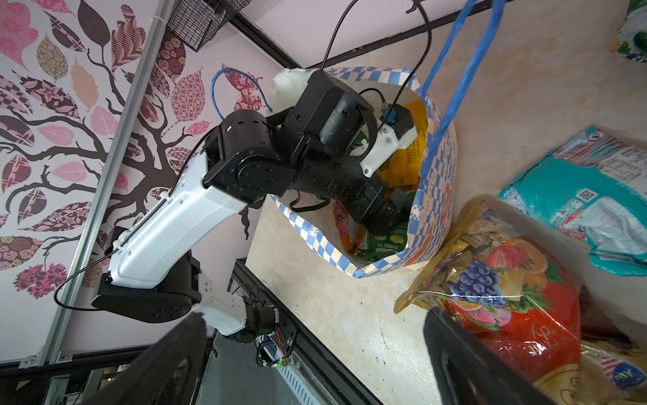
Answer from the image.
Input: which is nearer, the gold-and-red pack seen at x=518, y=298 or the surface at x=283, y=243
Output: I'd say the gold-and-red pack seen at x=518, y=298.
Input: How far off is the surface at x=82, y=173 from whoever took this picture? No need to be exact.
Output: Maybe 22 inches.
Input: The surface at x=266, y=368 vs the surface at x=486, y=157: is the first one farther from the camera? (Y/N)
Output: Y.
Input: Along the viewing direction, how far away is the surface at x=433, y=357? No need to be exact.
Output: Depth: 4 inches.
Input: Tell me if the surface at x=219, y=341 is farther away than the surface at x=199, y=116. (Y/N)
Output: Y.
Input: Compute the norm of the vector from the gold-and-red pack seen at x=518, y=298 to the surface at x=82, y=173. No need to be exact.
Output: I get 34 inches.
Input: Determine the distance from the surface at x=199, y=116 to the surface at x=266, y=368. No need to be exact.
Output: Best guess: 28 inches.
